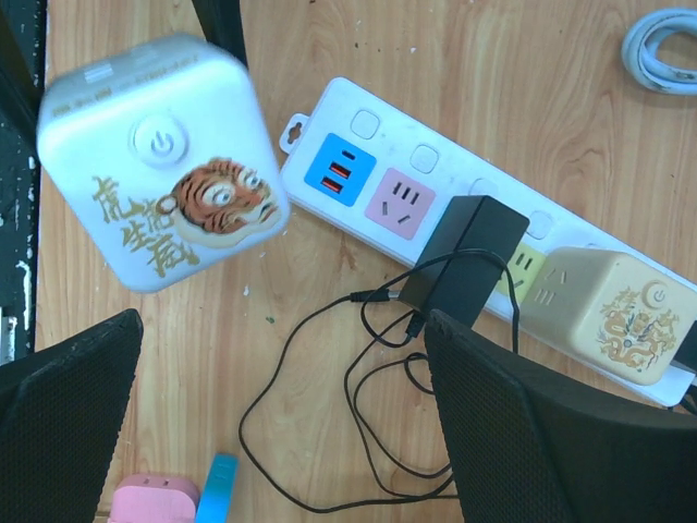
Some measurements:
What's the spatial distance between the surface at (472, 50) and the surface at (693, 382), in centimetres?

27.0 cm

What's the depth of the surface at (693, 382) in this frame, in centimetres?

34.1 cm

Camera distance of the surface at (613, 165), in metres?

0.342 m

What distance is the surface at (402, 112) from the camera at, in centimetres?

28.7 cm

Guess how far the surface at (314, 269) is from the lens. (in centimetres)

31.5 cm

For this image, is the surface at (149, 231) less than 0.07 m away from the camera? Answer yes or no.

no

